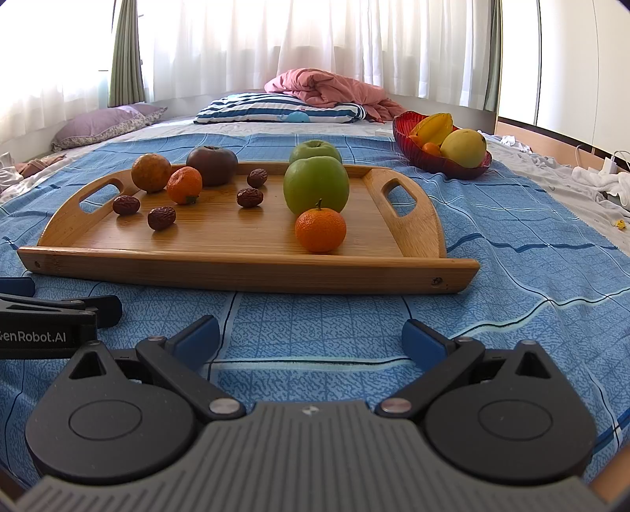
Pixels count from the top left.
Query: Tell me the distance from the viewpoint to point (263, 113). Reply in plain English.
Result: 1084 mm from the camera.
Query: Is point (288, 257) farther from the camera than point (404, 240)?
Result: no
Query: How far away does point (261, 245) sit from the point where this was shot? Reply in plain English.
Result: 223 mm or so.
